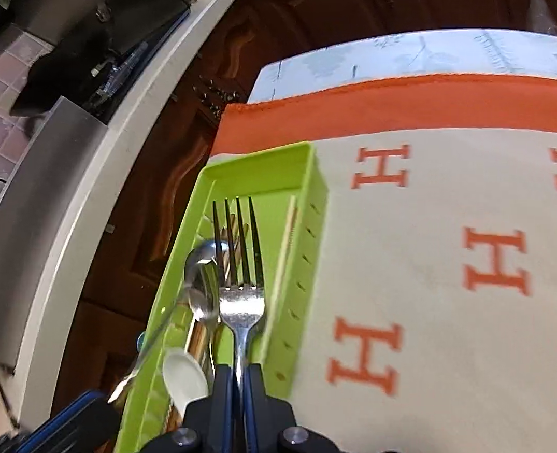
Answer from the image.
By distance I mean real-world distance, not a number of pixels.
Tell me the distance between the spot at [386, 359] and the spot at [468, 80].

273 mm.

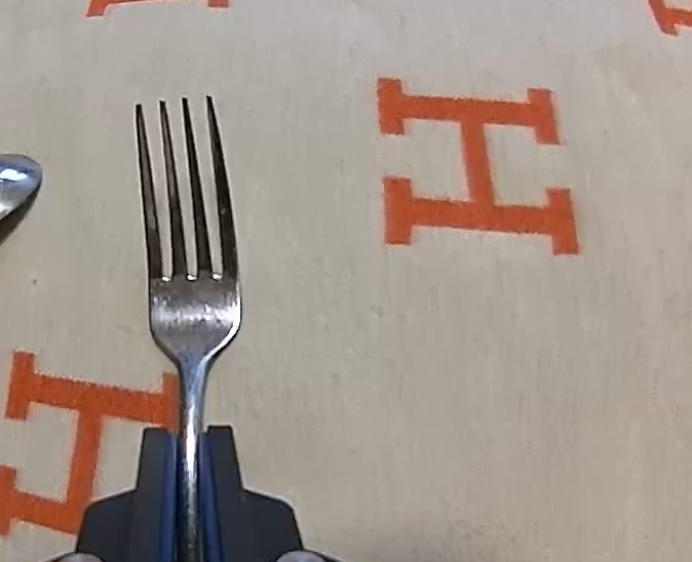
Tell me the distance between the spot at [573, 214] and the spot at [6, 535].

151 mm.

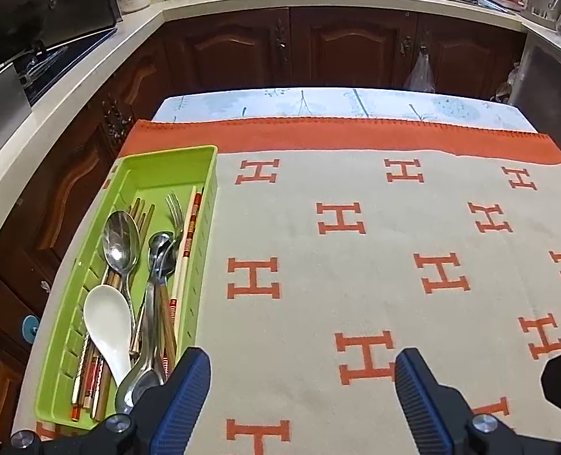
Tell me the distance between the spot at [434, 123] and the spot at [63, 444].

551 mm.

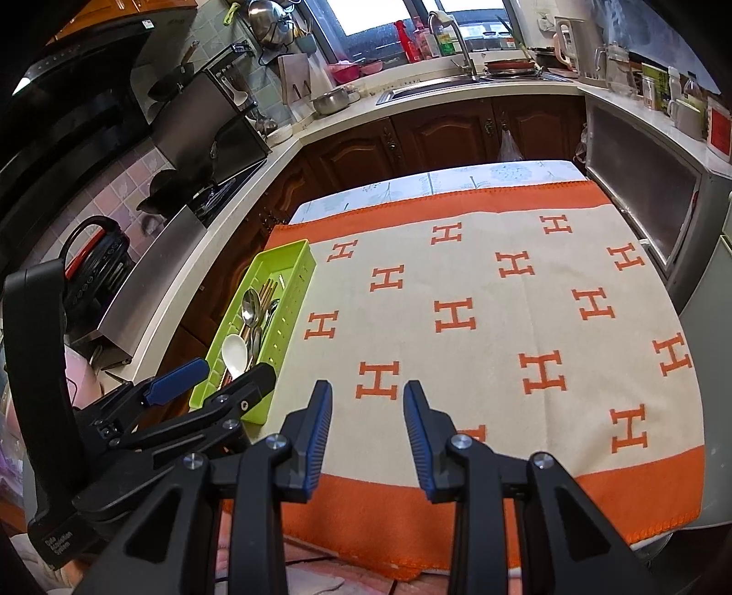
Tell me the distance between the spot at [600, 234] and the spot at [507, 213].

155 mm.

